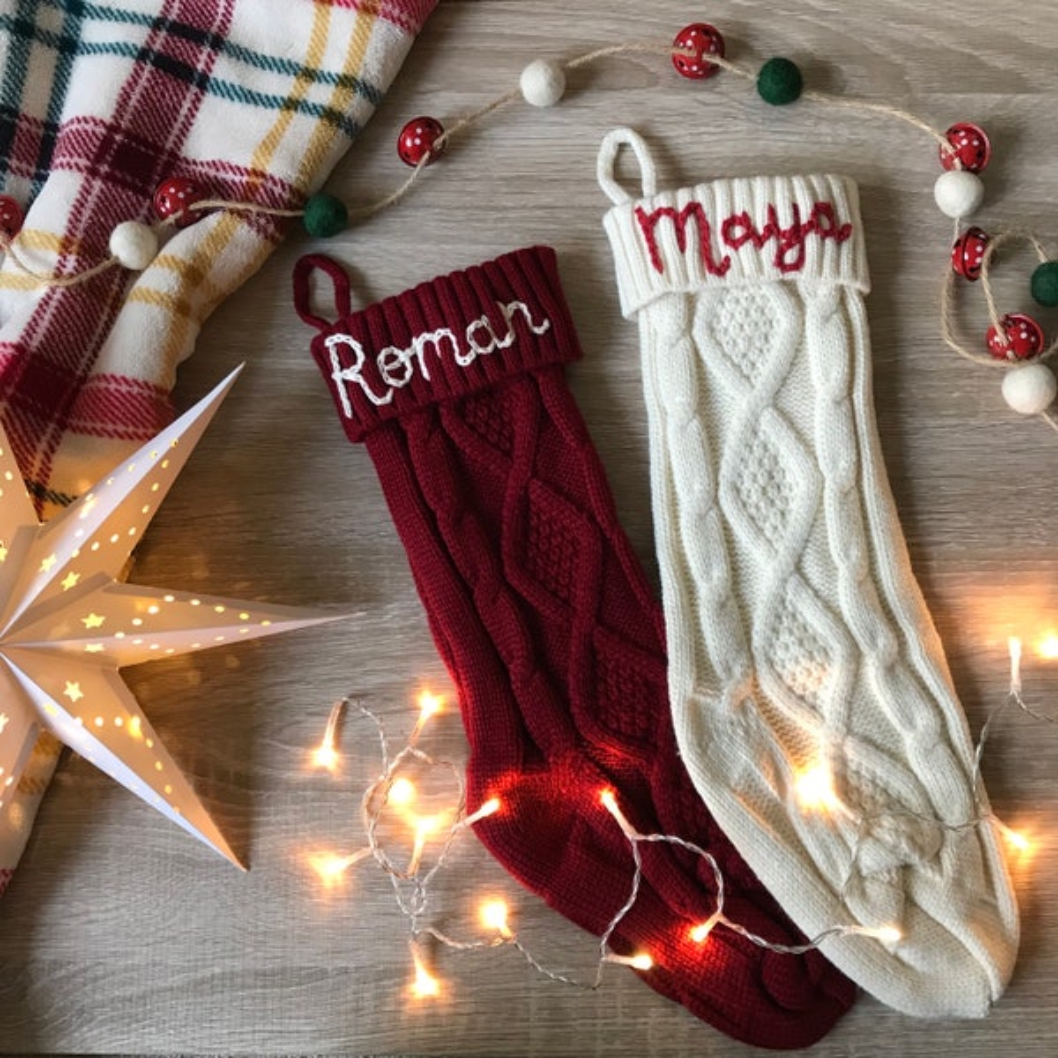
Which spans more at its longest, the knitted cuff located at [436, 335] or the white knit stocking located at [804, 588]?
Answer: The white knit stocking
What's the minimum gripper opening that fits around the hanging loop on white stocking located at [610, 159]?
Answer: 1.2 inches
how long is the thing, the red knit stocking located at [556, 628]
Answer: 18.5 inches
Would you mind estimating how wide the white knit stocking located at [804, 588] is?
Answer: 5.1 inches
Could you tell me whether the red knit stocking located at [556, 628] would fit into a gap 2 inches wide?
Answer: No
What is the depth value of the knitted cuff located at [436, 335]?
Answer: 37.7 inches
